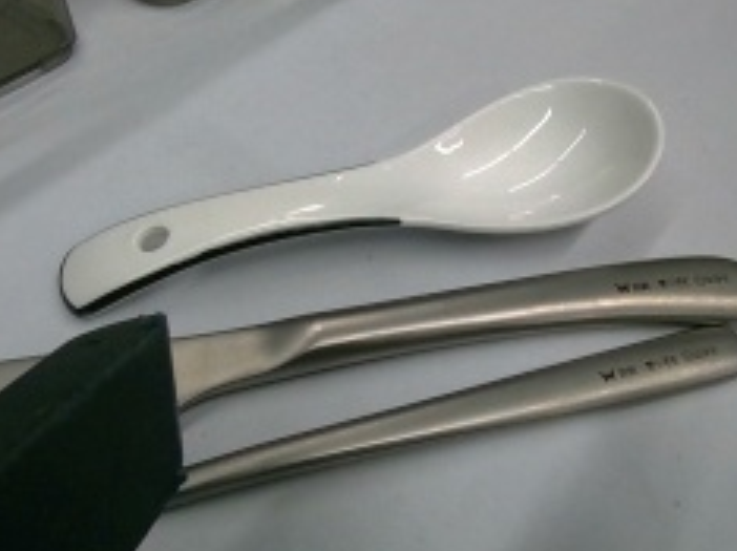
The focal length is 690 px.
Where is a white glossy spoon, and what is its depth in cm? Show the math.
Position in the image: (546, 159)
Edge pixels: (62, 278), (664, 127)
Size in the image = √((664 - 62)² + (278 - 127)²) = 621 px
True size ≈ 13.5 cm
Distance from the camera = focal length × true size / size in the image = 690 × 13.5 / 621 = 15.0 cm
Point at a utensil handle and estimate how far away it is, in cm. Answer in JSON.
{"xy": [666, 366], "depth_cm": 14.2}
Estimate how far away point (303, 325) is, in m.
0.133
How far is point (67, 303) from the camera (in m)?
0.135
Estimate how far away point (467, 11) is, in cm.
21.7
